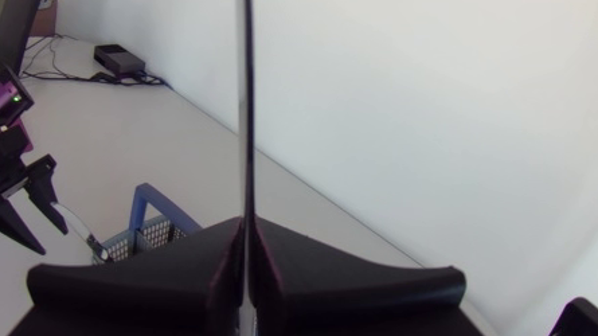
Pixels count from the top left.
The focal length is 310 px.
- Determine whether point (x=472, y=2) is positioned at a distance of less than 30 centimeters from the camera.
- no
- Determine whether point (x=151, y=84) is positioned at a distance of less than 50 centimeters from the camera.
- no
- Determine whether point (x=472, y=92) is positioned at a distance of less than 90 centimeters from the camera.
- yes
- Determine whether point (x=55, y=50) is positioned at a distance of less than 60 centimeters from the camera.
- no
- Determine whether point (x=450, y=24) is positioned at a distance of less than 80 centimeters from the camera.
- yes
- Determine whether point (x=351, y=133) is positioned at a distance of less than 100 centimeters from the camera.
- yes
